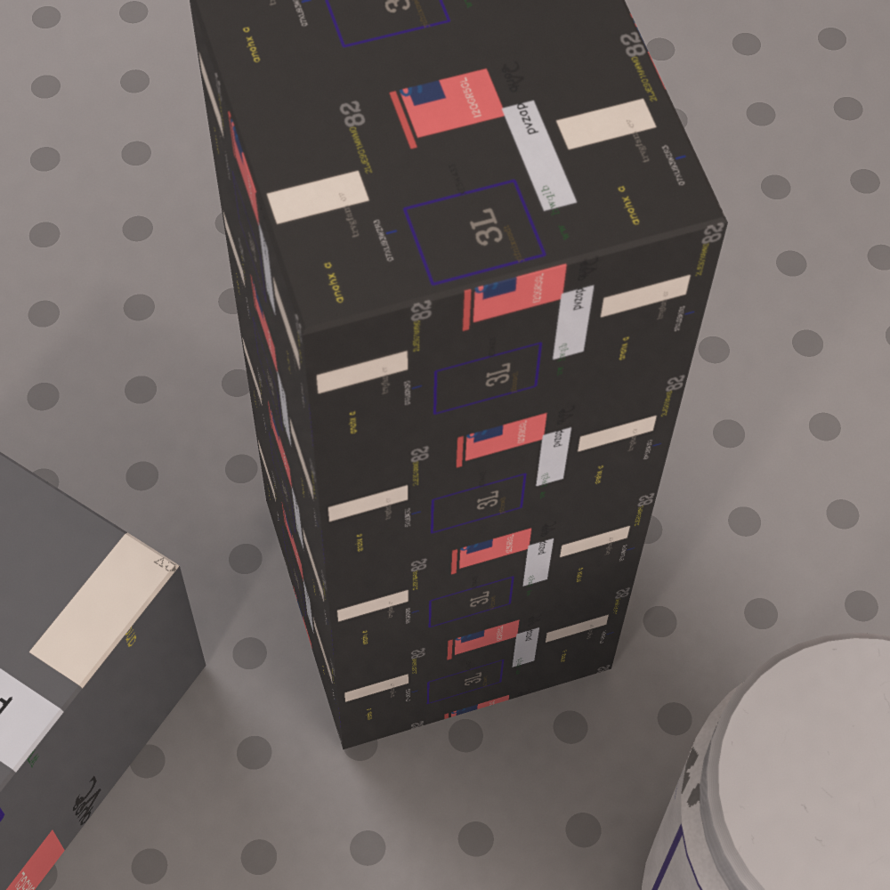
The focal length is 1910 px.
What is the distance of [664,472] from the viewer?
0.527 meters

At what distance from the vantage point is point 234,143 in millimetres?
329

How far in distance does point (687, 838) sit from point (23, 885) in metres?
0.168

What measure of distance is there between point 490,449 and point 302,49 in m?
0.083

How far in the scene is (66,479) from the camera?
0.523 meters

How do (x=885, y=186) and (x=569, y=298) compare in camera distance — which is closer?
(x=569, y=298)

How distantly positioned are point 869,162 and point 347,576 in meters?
0.261

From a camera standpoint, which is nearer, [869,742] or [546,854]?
[869,742]

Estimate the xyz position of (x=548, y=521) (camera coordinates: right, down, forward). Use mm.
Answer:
(22, 16, 401)

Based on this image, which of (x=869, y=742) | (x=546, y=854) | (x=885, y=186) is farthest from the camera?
(x=885, y=186)

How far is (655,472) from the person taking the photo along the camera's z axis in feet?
1.301

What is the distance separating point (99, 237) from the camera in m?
0.560

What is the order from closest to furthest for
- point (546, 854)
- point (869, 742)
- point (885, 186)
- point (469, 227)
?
point (469, 227) → point (869, 742) → point (546, 854) → point (885, 186)

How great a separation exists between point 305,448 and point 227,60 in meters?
0.073

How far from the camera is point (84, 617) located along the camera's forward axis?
0.434 m

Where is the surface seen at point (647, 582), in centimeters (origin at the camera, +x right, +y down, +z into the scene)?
(5.4, 3.7, 51.2)

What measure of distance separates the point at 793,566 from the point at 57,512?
197mm

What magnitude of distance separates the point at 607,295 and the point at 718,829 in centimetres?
11.7

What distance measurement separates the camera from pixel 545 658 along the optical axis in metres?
0.476

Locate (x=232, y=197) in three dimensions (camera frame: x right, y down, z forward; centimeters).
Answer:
(-4.0, -4.7, 36.2)

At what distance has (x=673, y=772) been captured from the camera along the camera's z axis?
488 mm

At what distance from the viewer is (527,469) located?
14.79 inches

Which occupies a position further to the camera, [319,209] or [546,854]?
[546,854]
